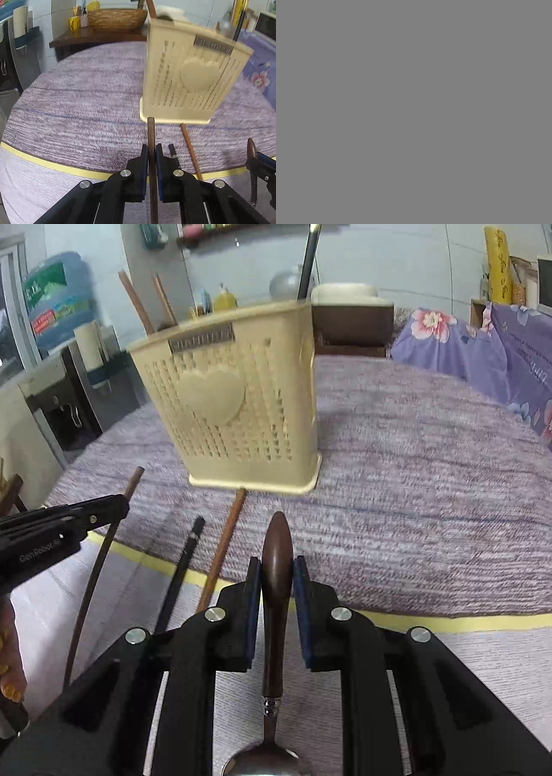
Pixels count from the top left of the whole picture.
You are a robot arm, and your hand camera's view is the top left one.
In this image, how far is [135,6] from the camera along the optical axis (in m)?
0.820

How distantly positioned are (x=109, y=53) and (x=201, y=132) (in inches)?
14.53

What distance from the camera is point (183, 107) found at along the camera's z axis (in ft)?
0.643

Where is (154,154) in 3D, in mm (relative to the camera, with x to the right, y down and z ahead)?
(15, 40, 120)

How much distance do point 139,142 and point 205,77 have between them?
130 millimetres

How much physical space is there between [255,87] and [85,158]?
592 millimetres

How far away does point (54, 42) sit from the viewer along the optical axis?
0.585 meters

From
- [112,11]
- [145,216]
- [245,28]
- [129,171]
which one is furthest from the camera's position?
[245,28]

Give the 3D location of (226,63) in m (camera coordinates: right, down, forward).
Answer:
(0.110, -0.062, 0.131)

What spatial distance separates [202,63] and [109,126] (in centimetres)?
16.4

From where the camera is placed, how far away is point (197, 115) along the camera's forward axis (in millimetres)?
211

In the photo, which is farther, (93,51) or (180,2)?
(180,2)

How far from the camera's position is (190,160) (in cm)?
17.3

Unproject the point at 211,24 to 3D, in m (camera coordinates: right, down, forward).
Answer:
(0.672, -0.849, 0.919)

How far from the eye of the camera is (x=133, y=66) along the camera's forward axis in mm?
349

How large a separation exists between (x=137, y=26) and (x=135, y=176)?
0.819 meters

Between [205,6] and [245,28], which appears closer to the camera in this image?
[245,28]

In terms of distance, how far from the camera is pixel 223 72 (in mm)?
142

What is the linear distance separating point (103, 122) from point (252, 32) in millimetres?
1203

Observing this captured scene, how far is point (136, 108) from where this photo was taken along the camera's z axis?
23.9 cm

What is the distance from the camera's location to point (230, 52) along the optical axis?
0.118 meters

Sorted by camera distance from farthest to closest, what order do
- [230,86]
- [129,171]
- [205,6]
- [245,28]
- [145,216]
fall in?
[205,6]
[245,28]
[230,86]
[145,216]
[129,171]
